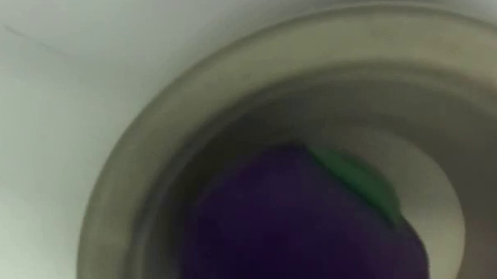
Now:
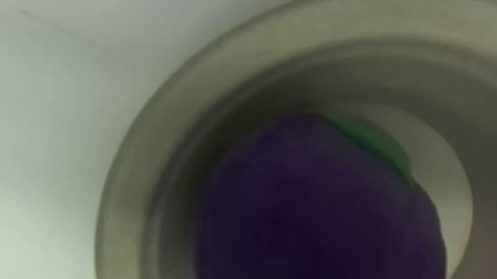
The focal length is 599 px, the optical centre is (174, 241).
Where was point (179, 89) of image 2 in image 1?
[164, 111]
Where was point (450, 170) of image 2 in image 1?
[443, 194]
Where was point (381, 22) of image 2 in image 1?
[372, 46]
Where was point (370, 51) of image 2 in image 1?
[361, 75]
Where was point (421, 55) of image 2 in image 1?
[413, 79]
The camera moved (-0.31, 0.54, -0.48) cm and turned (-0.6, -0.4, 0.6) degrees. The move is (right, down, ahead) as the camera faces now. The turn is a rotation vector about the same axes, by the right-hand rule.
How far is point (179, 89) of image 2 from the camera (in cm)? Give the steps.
In image 1: (164, 111)
Lens distortion: small
Without the rotation = (164, 111) rotated by (0.6, 0.4, -0.6) degrees = (167, 105)
Shift in y = 105 - 89 = 16 px
Pixels from centre = 105 - 241 = -136 px
Depth = (focal length * move down - pixels from centre * move ahead) / shift = (599 * 0.54 - (-136) * (-0.48)) / 16 = (323.46 - 65.28) / 16 = 258.18 / 16 = 16.1 cm
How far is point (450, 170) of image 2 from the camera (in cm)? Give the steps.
In image 1: (443, 194)
Lens distortion: small
Without the rotation = (443, 194) rotated by (0.6, 0.4, -0.6) degrees = (448, 185)
Shift in y = 185 - 170 = 15 px
Pixels from centre = 185 - 241 = -56 px
Depth = (focal length * move down - pixels from centre * move ahead) / shift = (599 * 0.54 - (-56) * (-0.48)) / 15 = (323.46 - 26.88) / 15 = 296.58 / 15 = 19.8 cm
